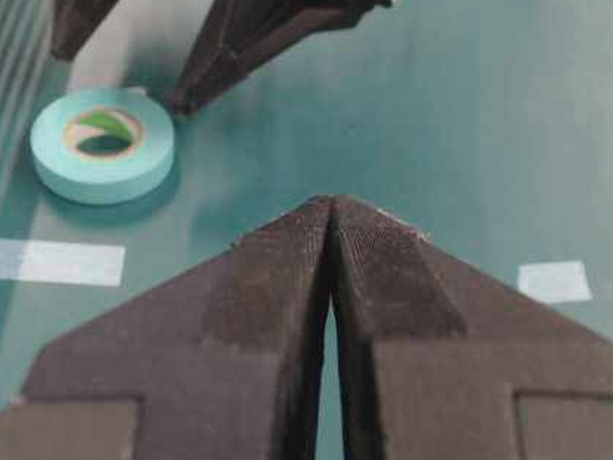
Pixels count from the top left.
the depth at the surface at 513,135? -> About 38.8 centimetres
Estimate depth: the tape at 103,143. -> About 36.3 centimetres
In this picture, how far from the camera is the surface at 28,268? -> About 32.2 centimetres
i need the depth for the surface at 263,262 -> About 11.4 centimetres
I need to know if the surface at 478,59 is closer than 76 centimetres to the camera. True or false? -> True
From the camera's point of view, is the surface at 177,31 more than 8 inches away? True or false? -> True
